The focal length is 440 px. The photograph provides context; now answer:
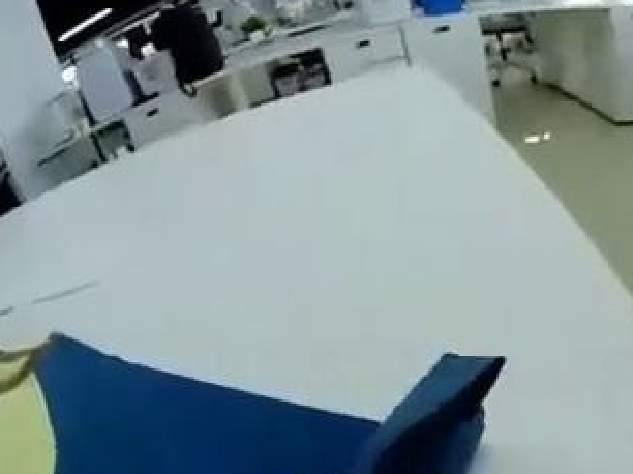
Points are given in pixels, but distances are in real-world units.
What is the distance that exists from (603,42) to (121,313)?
2744 mm

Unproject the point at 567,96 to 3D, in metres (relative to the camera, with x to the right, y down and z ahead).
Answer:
(1.764, -1.053, 2.652)

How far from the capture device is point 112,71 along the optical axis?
7.226ft

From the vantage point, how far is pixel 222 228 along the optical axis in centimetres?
39.9

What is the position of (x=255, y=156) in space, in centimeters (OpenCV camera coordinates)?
(-7.5, -9.9, 52.8)

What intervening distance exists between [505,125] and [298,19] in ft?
11.579

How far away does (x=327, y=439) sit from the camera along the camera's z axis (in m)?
0.194

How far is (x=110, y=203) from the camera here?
0.574m

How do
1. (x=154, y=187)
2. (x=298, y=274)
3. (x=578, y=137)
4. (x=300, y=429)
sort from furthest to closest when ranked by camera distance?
1. (x=578, y=137)
2. (x=154, y=187)
3. (x=298, y=274)
4. (x=300, y=429)

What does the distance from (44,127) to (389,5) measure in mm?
2300

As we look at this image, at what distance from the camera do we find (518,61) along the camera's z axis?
130.90 inches

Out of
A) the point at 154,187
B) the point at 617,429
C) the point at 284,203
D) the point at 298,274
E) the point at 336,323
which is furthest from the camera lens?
the point at 154,187

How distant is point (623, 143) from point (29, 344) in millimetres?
2595

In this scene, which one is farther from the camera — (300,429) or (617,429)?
(300,429)

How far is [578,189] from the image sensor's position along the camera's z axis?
1.720 meters

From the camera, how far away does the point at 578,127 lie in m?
2.212

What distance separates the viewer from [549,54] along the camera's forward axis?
2.718m

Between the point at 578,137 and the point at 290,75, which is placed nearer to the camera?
the point at 578,137

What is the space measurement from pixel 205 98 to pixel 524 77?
2501mm

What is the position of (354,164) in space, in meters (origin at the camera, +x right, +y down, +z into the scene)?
(0.037, -0.071, 0.422)

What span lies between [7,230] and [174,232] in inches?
22.06

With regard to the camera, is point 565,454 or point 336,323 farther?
point 336,323

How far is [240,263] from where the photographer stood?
1.114 ft
